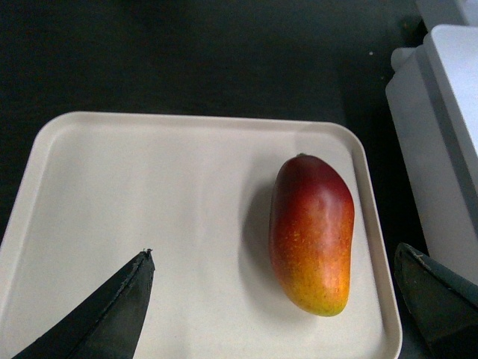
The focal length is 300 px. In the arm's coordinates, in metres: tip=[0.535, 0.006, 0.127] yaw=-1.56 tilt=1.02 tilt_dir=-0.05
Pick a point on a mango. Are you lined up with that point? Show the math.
Mango: at (312, 211)
Where the gripper would land if lowered straight down: (239, 305)
Error right in the picture ≈ 0.047 m
Error up in the picture ≈ 0.054 m
Picture right, in the arm's axes = (cos(yaw), sin(yaw)) = (cos(-1.56), sin(-1.56)) = (0.011, -1.000)
Picture up, in the arm's axes = (-sin(yaw), cos(yaw)) = (1.000, 0.011)
Move = error right × picture right + error up × picture up = 0.047 × (0.011, -1.000) + 0.054 × (1.000, 0.011) = (0.055, -0.046) m
New position = tip + move = (0.535, 0.006) + (0.055, -0.046) = (0.590, -0.040) m
Distance to move = √(0.055² + (-0.046)²) = 0.072 m
Lined up (within 0.02 m)? 0.072 ≥ 0.02, so no
